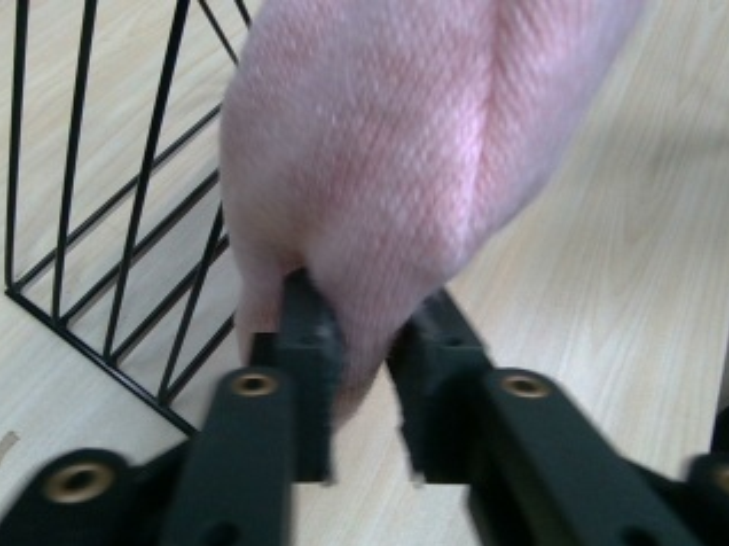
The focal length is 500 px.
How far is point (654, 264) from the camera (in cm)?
30.5
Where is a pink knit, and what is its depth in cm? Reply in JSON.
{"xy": [406, 102], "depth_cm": 7.7}
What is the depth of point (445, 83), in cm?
7.5
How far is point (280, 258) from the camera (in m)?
0.107
